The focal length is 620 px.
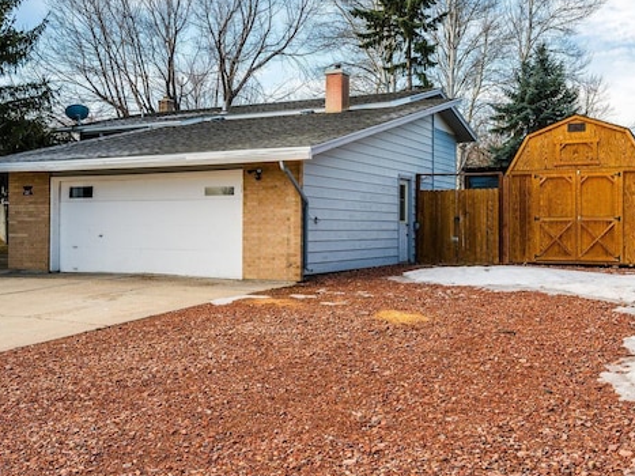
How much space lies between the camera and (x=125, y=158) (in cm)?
1157

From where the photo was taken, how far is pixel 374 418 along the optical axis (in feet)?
13.0

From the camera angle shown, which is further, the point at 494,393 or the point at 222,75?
the point at 222,75

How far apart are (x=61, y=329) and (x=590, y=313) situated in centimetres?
602

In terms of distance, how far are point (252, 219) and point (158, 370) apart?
6117 mm

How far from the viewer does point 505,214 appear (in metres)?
13.5

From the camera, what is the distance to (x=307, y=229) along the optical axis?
35.5ft

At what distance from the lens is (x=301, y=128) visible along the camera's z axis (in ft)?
41.2

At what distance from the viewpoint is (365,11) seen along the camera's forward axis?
25597 millimetres

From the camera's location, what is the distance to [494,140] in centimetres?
3106

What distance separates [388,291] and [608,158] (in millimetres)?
6516

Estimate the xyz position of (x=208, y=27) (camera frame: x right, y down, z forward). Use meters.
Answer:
(-5.17, -9.98, 29.32)

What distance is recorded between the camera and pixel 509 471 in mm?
3112

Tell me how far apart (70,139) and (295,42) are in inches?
509

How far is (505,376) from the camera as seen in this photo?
474 cm

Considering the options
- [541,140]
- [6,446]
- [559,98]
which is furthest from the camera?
[559,98]

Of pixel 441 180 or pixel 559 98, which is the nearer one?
pixel 441 180

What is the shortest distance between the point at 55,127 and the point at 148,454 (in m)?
19.6

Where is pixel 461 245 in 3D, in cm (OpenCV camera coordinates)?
(322, 16, 1396)

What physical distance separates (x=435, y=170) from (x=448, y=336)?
426 inches

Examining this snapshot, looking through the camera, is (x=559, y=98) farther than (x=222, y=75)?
No

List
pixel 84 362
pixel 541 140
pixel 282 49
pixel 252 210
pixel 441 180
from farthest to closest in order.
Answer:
pixel 282 49, pixel 441 180, pixel 541 140, pixel 252 210, pixel 84 362

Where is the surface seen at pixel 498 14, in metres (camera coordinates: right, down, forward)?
(7.81, -9.67, 26.67)
